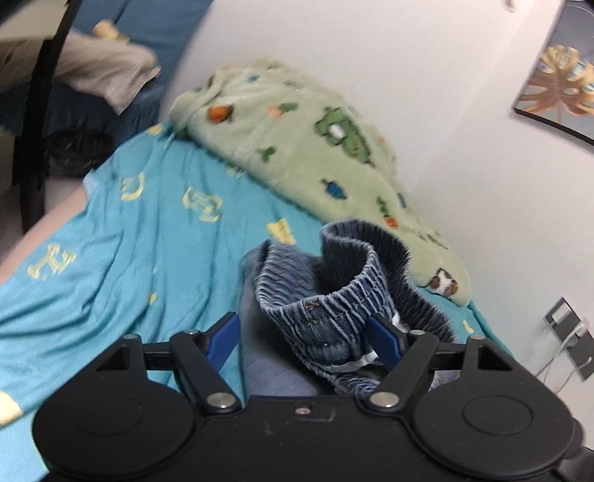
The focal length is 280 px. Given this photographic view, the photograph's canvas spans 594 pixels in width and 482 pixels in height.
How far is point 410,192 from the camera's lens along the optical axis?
1306 mm

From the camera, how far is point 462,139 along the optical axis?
1.060 meters

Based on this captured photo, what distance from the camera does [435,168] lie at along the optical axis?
1.189m

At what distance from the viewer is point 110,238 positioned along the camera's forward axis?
223 mm

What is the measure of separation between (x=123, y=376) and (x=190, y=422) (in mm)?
29

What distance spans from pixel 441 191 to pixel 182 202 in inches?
44.00

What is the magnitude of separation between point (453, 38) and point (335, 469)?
1.477 meters

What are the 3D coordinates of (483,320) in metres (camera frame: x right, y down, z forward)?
(0.560, 0.206, 0.709)

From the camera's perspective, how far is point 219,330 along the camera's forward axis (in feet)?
0.382

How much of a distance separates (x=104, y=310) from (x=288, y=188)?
41.1 cm

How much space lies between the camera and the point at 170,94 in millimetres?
892

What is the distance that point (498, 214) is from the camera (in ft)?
2.652

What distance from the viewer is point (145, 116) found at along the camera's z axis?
2.369 feet

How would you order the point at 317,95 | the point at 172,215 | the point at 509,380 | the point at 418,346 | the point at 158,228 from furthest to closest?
the point at 317,95
the point at 172,215
the point at 158,228
the point at 418,346
the point at 509,380

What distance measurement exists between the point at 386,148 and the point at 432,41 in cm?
59.8

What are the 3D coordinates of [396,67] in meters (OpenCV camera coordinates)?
(0.399, -0.801, 0.937)

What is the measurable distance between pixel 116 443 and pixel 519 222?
1034 mm

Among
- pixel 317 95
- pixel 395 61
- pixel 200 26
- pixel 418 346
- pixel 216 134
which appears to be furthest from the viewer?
pixel 395 61

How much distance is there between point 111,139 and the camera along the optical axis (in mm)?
601

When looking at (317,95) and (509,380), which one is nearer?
(509,380)

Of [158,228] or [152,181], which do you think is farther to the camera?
[152,181]

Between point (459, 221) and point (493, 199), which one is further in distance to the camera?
point (459, 221)

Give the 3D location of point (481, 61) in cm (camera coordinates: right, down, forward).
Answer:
(87.4, -94.7, 88.9)
